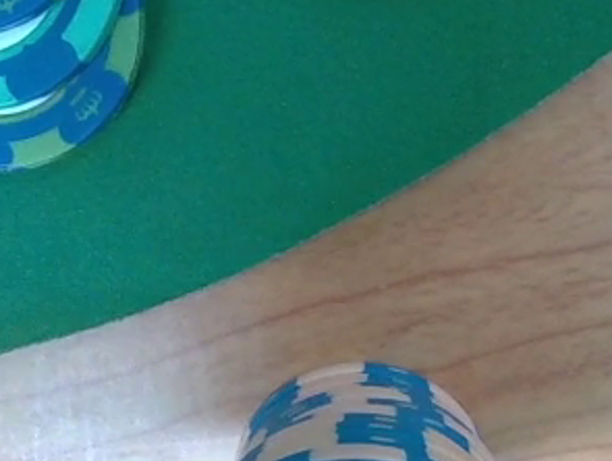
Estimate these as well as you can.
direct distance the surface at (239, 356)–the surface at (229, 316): 0.6 centimetres
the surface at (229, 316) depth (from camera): 12.4 centimetres
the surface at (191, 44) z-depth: 11.3 centimetres
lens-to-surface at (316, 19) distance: 11.1 centimetres
